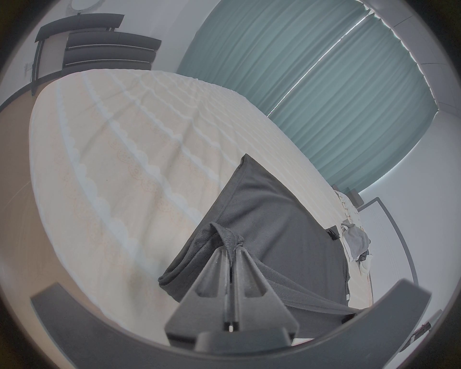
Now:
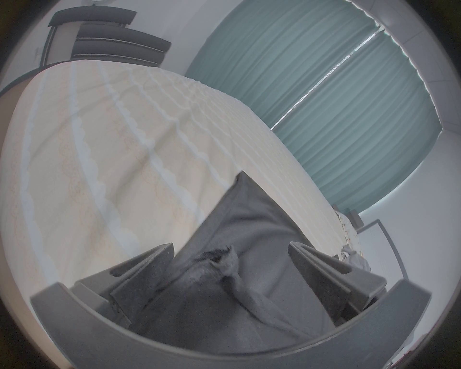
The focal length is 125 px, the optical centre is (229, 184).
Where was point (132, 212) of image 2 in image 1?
[179, 182]
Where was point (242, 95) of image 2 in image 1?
[237, 85]
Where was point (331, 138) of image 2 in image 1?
[327, 120]
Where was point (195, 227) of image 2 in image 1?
[219, 191]
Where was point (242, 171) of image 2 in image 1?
[246, 154]
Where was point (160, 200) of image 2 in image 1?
[194, 174]
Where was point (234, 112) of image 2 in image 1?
[232, 104]
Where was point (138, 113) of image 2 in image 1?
[161, 115]
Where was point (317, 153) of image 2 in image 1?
[314, 136]
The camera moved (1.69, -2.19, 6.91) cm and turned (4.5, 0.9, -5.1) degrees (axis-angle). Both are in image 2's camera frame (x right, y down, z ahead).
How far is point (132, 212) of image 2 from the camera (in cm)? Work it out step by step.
Match in image 1: (179, 182)
Lens distortion: too large to triangulate
Depth by eye ≈ 9.7 cm
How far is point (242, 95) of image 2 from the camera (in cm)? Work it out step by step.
Match in image 1: (237, 85)
Lens distortion: too large to triangulate
Depth by eye ≈ 141.2 cm
